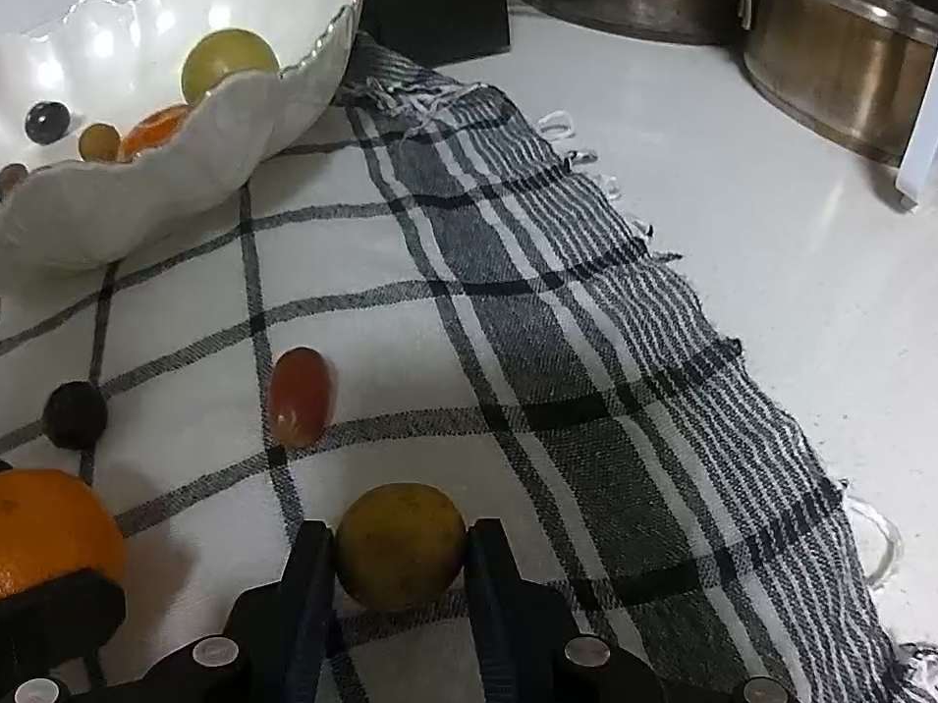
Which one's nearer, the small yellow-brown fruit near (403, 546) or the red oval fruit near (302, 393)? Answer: The small yellow-brown fruit is closer.
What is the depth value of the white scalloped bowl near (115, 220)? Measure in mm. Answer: The depth is 177 millimetres.
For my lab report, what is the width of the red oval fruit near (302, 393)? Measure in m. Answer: My estimate is 0.019 metres.
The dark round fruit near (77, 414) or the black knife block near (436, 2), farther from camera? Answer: The black knife block is further away.
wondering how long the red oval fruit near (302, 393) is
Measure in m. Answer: Around 0.028 metres long.
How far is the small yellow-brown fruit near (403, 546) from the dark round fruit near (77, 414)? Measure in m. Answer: Roughly 0.112 metres.
